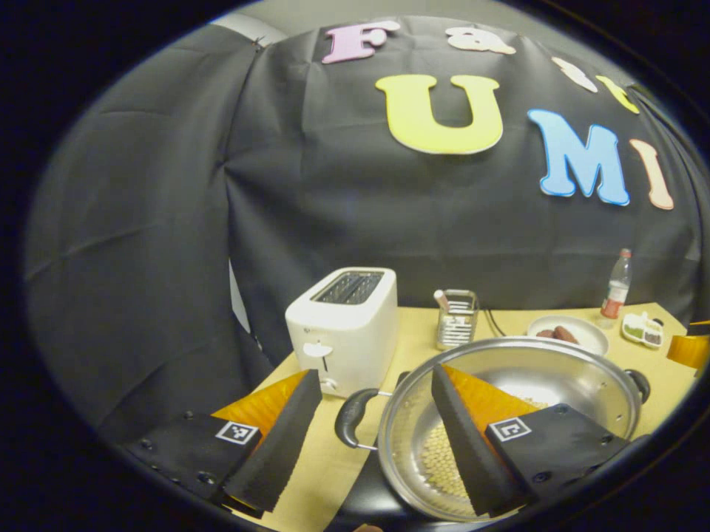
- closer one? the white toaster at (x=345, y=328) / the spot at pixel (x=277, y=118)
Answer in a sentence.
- The white toaster at (x=345, y=328) is closer.
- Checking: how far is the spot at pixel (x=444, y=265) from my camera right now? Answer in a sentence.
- I'd say 57.5 cm.
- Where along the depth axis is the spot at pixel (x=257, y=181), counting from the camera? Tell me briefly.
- 63.1 cm.
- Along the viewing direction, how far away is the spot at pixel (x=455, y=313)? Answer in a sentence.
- I'd say 41.4 cm.
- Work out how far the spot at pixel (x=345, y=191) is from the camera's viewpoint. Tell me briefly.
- Roughly 58.4 cm from the viewpoint.
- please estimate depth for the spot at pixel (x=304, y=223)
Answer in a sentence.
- The depth is 63.6 cm.
